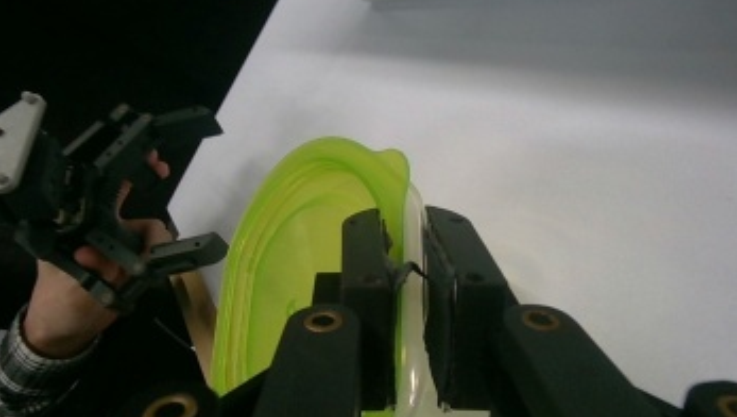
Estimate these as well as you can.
[INFO] true distance the spot at pixel <670, 284> to the spot at pixel <478, 211> (cm): 7.7
[INFO] the spot at pixel <13, 407> z distance from camera (cm): 34.1
[INFO] camera-to-spot at pixel <483, 139> distance (cm): 21.2
[INFO] viewer distance to the spot at pixel <400, 109> (cm): 26.5
